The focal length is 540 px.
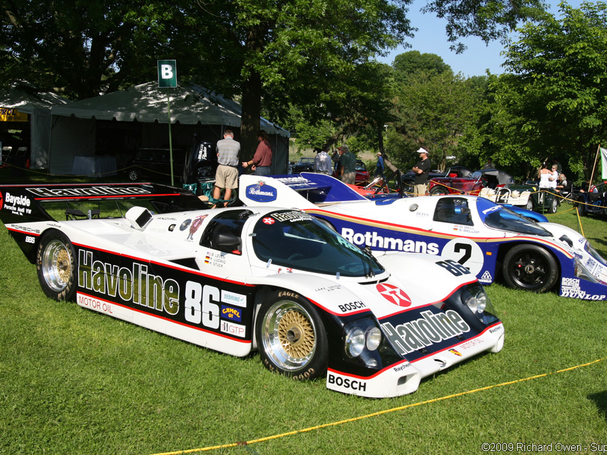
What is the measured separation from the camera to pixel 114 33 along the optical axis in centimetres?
2072

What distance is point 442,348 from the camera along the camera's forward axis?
14.1 feet

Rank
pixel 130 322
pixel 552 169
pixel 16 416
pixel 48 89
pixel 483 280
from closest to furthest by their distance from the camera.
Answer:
pixel 16 416, pixel 130 322, pixel 483 280, pixel 552 169, pixel 48 89

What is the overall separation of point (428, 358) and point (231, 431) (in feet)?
5.26

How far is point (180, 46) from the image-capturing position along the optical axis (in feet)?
48.1

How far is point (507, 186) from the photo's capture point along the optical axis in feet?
58.0

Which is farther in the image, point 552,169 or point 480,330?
point 552,169

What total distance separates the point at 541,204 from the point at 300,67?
29.9 feet

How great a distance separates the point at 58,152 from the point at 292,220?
731 inches

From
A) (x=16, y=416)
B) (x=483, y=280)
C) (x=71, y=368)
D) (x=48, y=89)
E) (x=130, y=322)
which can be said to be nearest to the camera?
(x=16, y=416)

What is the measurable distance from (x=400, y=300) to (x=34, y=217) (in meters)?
4.23

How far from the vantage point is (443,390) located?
4001 millimetres

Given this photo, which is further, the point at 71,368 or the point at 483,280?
the point at 483,280

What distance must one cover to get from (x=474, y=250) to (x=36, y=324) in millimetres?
5376

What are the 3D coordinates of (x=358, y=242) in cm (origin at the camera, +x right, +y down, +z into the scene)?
(86, 24, 837)

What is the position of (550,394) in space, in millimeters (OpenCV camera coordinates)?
(1847, 1248, 4021)

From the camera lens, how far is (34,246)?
20.3 feet

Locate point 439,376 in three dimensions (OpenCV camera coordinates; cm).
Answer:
(107, 117, 426)

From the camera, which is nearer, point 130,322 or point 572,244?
point 130,322

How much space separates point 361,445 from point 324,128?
135 feet

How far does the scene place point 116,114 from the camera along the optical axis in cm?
1942

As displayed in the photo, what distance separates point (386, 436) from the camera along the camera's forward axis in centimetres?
334

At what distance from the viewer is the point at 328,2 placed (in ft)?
45.2
